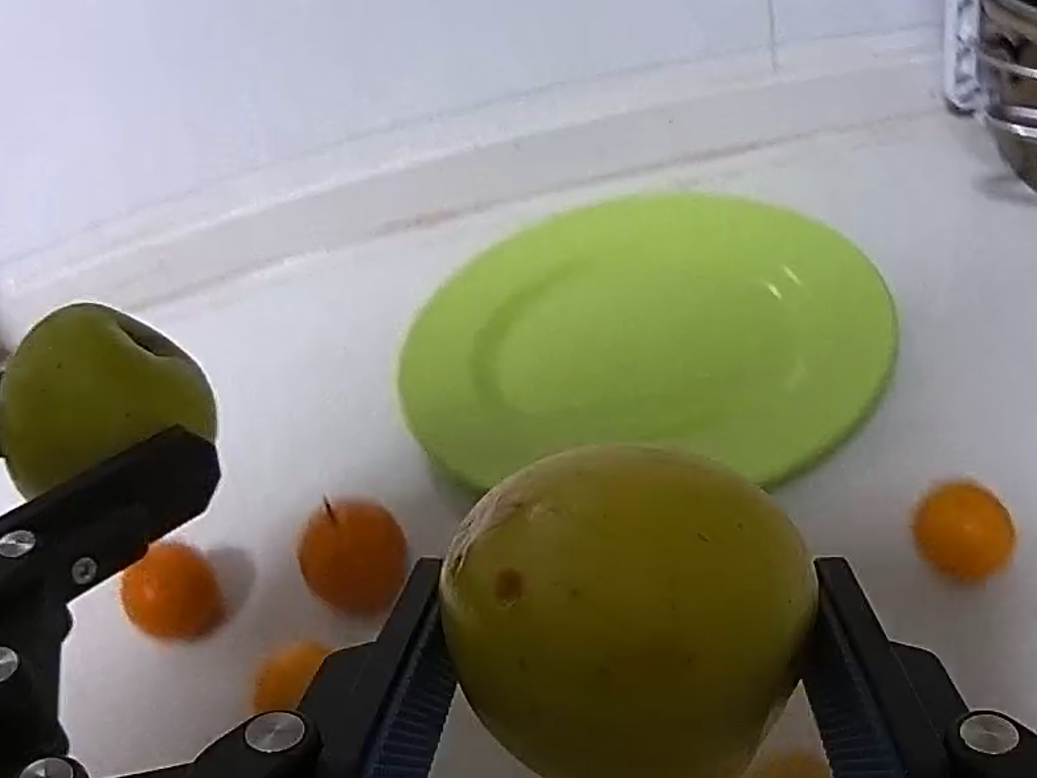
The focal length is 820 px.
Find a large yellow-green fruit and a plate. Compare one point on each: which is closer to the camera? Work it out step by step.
Large yellow-green fruit: pixel (628, 601), depth ≈ 8.4 cm
Plate: pixel (717, 326), depth ≈ 37.0 cm
Depths: 8.4 < 37.0
Closer to the camera: large yellow-green fruit
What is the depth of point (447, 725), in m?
0.24
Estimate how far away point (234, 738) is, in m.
0.07
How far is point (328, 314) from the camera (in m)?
0.44
